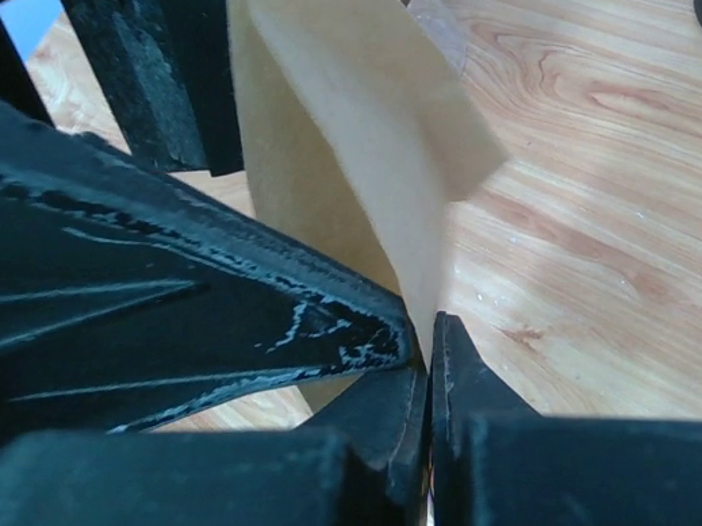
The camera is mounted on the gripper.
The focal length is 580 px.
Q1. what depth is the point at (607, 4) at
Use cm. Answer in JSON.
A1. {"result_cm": 35.9}

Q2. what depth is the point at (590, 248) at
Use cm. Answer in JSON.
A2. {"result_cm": 32.0}

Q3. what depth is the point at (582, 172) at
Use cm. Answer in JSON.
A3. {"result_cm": 33.5}

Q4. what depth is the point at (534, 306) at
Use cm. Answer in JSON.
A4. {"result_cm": 32.5}

